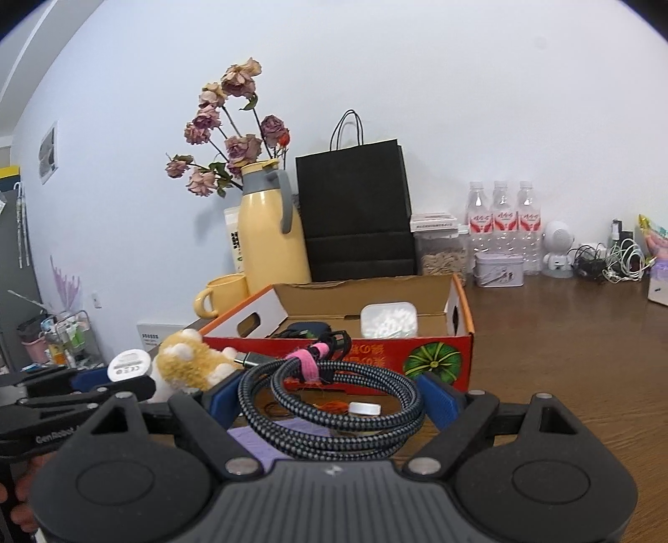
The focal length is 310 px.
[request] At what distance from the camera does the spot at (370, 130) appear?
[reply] 69.2 centimetres.
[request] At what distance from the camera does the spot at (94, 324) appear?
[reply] 140.7 centimetres.
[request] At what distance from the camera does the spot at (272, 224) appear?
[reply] 58.9 centimetres.
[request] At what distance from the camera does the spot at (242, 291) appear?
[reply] 65.7 centimetres.
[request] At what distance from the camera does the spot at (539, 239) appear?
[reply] 60.7 centimetres.
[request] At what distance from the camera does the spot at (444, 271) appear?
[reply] 63.0 centimetres.
